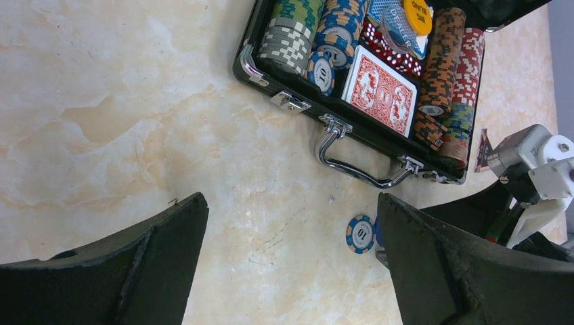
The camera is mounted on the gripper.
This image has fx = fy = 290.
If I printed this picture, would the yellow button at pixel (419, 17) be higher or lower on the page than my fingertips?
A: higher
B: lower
A
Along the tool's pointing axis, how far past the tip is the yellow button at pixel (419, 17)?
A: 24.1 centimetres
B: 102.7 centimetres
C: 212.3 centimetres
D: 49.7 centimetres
A
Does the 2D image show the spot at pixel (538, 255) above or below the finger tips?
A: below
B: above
A
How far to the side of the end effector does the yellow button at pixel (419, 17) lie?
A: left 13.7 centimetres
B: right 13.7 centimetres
B
